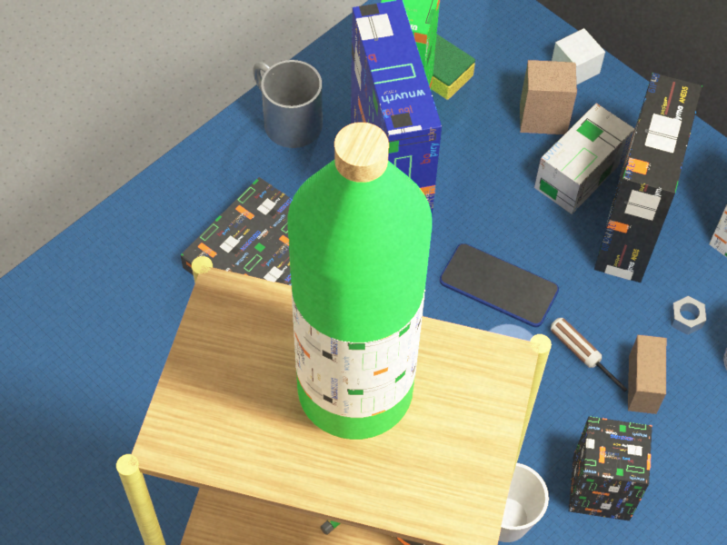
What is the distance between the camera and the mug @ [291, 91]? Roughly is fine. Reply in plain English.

The depth of the mug @ [291, 91] is 183 cm.

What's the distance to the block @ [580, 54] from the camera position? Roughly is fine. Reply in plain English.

Seen from the camera, the block @ [580, 54] lies at a depth of 185 cm.

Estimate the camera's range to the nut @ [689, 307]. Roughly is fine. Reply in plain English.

Measured from the camera, the nut @ [689, 307] is 169 cm away.

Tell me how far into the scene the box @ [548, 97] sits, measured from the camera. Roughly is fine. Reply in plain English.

The box @ [548, 97] has a depth from the camera of 177 cm.

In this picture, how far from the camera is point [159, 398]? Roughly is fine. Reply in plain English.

Along the camera's viewing axis, point [159, 398] is 102 cm out.

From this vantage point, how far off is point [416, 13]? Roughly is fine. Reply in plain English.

Point [416, 13] has a depth from the camera of 168 cm.

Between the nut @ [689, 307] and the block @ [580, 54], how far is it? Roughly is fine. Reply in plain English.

The block @ [580, 54] and the nut @ [689, 307] are 39 cm apart.

